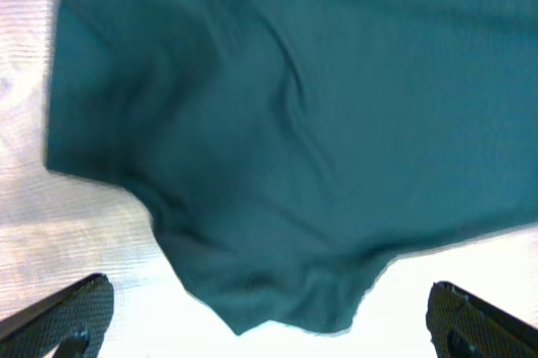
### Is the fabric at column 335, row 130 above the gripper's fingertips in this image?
Yes.

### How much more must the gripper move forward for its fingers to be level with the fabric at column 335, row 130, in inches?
That'd be 8.8 in.

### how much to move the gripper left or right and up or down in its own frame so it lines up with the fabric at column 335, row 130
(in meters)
Shift 0.058 m to the right and 0.025 m down.

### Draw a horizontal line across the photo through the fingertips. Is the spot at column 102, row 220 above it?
Yes.

